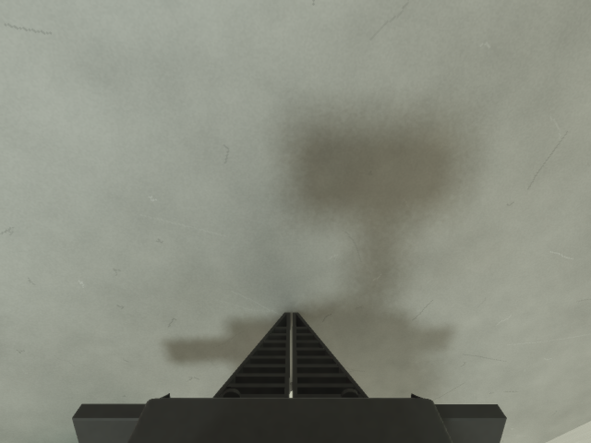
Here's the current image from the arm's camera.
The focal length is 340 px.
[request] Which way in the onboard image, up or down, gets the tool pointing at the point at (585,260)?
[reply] Up
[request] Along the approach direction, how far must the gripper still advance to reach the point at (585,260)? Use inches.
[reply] 0.5 inches
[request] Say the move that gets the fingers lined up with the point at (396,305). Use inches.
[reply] Right by 1.9 inches, up by 0.2 inches
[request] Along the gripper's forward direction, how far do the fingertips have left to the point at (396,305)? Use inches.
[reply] 0.3 inches
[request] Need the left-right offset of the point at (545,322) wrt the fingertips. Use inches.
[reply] Right by 5.3 inches
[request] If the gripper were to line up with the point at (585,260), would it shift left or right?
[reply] Right
